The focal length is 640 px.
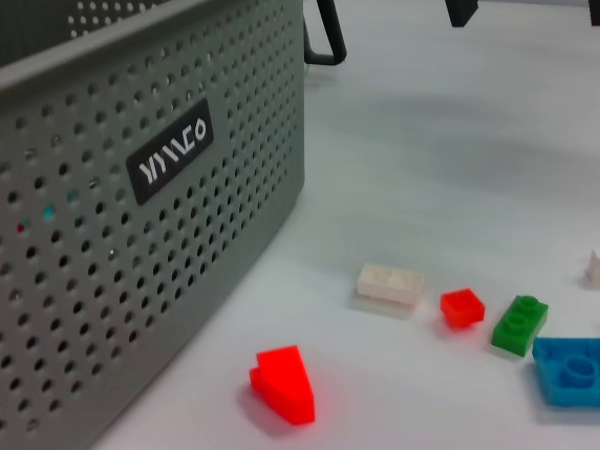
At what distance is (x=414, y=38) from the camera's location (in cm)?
71.0

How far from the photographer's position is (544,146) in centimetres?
47.1

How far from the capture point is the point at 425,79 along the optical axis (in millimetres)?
599

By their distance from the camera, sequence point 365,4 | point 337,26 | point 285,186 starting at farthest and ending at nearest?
point 365,4 → point 337,26 → point 285,186

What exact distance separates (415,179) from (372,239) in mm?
79

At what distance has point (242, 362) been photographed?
299 millimetres

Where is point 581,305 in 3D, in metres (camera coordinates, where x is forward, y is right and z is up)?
(0.322, 0.140, -0.040)

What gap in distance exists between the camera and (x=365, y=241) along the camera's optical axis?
0.378 m

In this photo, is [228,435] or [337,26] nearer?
[228,435]

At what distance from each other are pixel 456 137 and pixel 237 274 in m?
0.236

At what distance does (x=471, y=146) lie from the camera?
0.476m

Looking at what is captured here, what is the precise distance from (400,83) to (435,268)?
28.7cm

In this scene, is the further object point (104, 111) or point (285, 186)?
point (285, 186)

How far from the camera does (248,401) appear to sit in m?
0.279

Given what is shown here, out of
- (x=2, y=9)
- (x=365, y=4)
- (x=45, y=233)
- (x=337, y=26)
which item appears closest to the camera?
(x=45, y=233)

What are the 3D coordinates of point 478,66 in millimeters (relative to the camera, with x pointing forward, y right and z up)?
(620, 172, 153)

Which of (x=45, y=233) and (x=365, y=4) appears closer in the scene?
(x=45, y=233)

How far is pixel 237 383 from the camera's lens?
11.34 inches

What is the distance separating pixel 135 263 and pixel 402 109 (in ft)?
1.131

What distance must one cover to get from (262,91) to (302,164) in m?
0.090

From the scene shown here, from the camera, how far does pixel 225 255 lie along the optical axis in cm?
31.4

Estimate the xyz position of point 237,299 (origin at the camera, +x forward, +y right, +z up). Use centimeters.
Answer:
(33.7, -3.3, -3.9)
